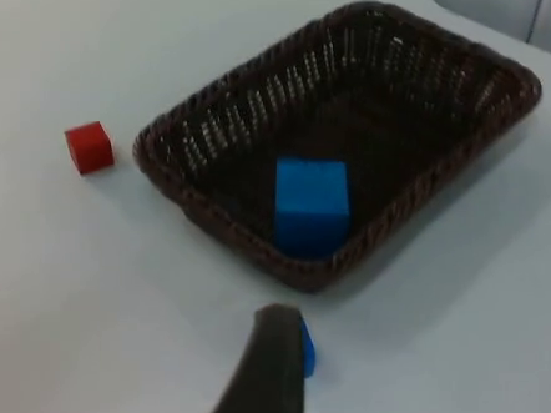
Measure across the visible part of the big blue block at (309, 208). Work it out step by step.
Actual size ≈ 4.8 cm
Edge pixels: (276, 208), (348, 210)
Size in pixels = √((348 − 276)² + (210 − 208)²) = 72 px
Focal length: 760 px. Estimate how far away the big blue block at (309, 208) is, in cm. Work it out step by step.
Depth = focal length × actual size / size in pixels = 760 × 4.8 / 72 = 50.7 cm
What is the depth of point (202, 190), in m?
0.595
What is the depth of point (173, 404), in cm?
47.4
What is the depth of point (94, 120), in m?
0.679
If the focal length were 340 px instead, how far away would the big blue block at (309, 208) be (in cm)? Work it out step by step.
Depth = focal length × actual size / size in pixels = 340 × 4.8 / 72 = 22.7 cm
